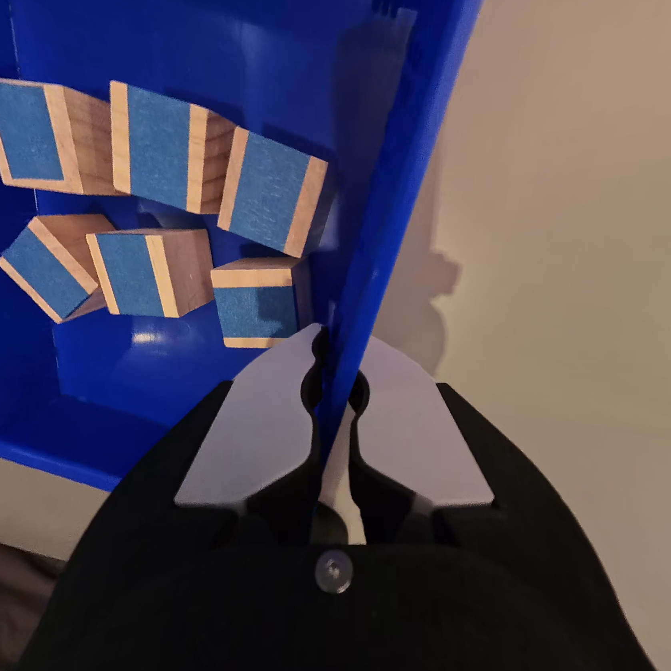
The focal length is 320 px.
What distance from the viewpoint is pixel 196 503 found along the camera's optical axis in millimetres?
63

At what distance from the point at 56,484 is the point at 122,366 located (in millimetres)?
174

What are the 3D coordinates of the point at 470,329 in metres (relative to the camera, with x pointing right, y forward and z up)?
(0.077, 0.184, 0.003)

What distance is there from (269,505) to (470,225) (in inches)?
6.18

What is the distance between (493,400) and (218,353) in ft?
0.573

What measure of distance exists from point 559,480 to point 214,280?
249 mm

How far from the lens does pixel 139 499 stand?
0.064 meters

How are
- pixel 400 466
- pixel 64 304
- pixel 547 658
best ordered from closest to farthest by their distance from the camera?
pixel 547 658 < pixel 400 466 < pixel 64 304

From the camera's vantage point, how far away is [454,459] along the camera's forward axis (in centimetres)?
7.2

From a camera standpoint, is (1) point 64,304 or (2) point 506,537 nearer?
(2) point 506,537

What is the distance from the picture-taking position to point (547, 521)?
59mm

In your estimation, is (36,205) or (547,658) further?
(36,205)

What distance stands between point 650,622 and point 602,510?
14.0 centimetres

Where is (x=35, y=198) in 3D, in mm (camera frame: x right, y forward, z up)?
(-168, 185, 76)

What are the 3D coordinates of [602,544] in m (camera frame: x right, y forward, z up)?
(0.195, 0.226, -0.153)

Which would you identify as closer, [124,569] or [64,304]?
[124,569]

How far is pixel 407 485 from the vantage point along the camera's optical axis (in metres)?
0.066

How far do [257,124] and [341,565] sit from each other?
177mm

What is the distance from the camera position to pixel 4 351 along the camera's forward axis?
0.614ft

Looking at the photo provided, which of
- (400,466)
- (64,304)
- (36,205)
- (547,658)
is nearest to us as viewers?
(547,658)

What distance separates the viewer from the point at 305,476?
7.0 cm

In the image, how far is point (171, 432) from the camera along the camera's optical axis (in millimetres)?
79

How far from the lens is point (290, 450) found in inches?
2.92
